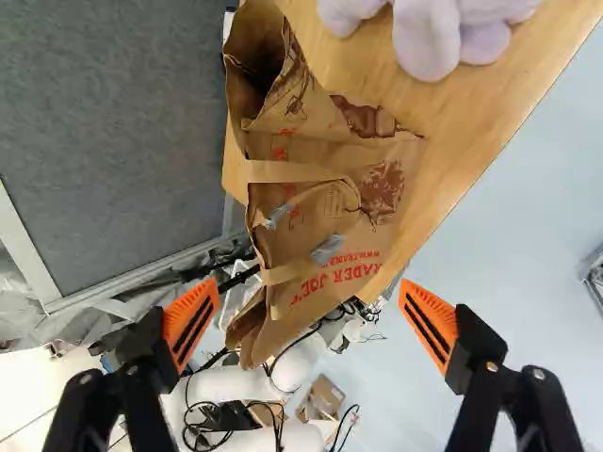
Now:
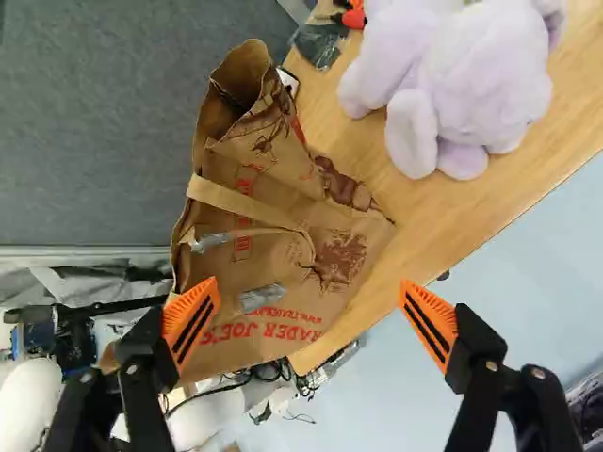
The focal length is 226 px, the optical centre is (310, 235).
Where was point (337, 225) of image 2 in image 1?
[370, 160]
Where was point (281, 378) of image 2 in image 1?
[346, 314]
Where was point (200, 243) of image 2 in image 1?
[272, 220]
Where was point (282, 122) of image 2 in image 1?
[307, 74]
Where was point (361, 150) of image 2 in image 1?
[363, 72]
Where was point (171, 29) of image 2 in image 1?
[117, 19]
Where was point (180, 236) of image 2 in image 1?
[251, 222]
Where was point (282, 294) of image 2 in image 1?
[342, 241]
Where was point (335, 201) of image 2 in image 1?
[361, 137]
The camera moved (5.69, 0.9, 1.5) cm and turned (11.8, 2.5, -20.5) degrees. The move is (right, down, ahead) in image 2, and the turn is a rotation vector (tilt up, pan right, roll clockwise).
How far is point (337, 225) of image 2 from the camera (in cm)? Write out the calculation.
Match in image 1: (370, 160)
Lens distortion: small
With the camera's turn undone = (370, 160) rotated by (-11.8, -2.5, 20.5) degrees = (371, 231)
Parallax in x = 371 − 337 = 34 px
Pixels from centre = 371 − 310 = 61 px
Depth = (focal length × move right − pixels from centre × move ahead) ÷ parallax = (226 × 5.69 − 61 × 1.5) ÷ 34 = (1285.94 − 91.5) ÷ 34 = 1194.44 ÷ 34 = 35.1 cm
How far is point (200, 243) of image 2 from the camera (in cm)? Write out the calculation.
Match in image 1: (272, 220)
Lens distortion: small
With the camera's turn undone = (272, 220) rotated by (-11.8, -2.5, 20.5) degrees = (261, 252)
Parallax in x = 261 − 200 = 61 px
Pixels from centre = 261 − 310 = -49 px
Depth = (focal length × move right − pixels from centre × move ahead) ÷ parallax = (226 × 5.69 − (-49) × 1.5) ÷ 61 = (1285.94 − (-73.5)) ÷ 61 = 1359.44 ÷ 61 = 22.3 cm
